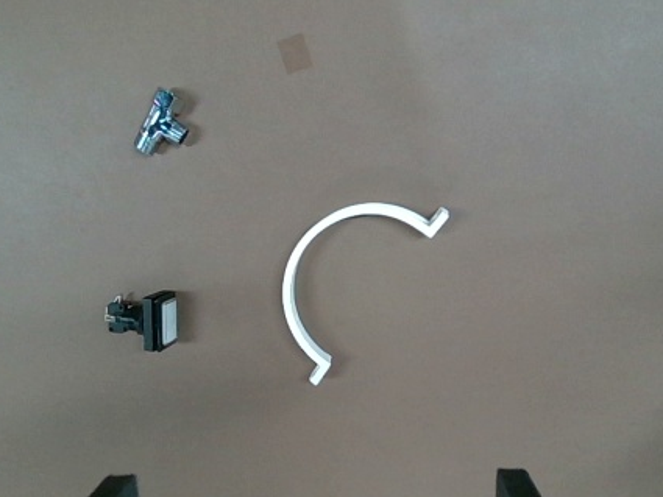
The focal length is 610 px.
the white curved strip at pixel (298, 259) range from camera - 21.2 in
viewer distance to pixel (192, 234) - 21.9 in
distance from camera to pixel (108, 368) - 22.9 in
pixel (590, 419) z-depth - 22.1 in
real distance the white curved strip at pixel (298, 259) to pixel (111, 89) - 8.8 in
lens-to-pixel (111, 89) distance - 21.3 in
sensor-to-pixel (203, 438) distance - 23.1 in
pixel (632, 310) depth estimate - 21.4 in
